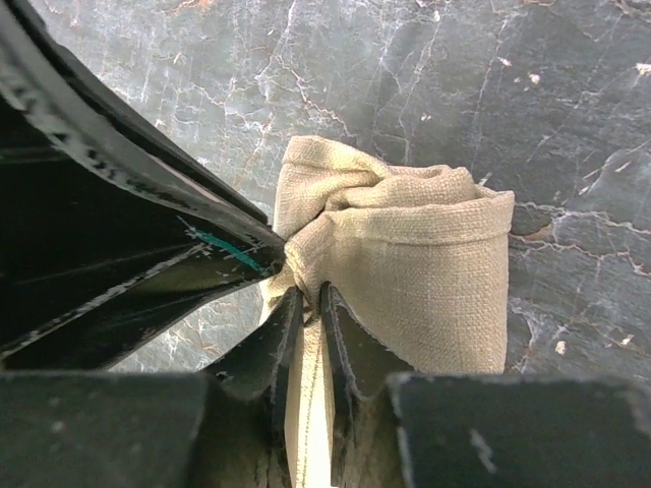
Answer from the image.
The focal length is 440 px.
**Depth to the point at (158, 174), please. I need it in m. Leave out the unit.**
0.087

**Which sits further from the lens, the point at (623, 179) or the point at (486, 37)?**
point at (486, 37)

**please estimate depth for the point at (511, 92)
I need it in m. Leave out the unit.**
0.133

**What's the depth of the point at (630, 33) in this frame in m? Leave out the unit.**
0.115

**So how far away from us is the point at (446, 331) in this picture in m? Leave out the unit.**
0.126

**How much distance separates the camera from the point at (635, 272) in m? Leave out the unit.**
0.115

